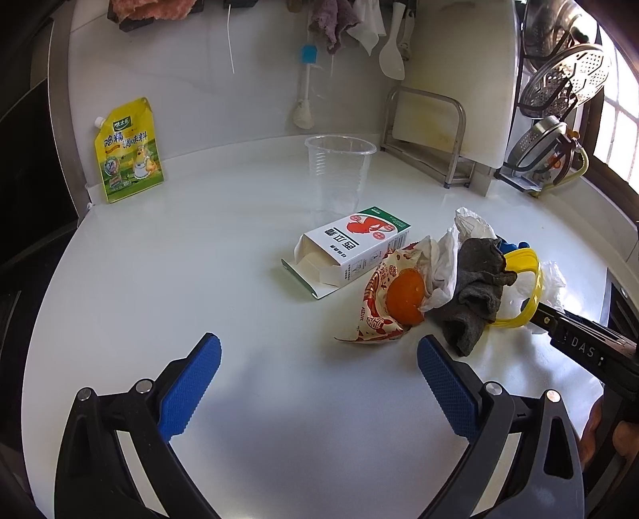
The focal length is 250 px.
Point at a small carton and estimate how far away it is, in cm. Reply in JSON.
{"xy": [338, 251], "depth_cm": 20.0}
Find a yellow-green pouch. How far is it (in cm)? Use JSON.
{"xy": [143, 172], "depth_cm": 33.3}
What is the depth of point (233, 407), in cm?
12.7
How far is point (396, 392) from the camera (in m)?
0.140
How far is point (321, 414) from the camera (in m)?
0.129
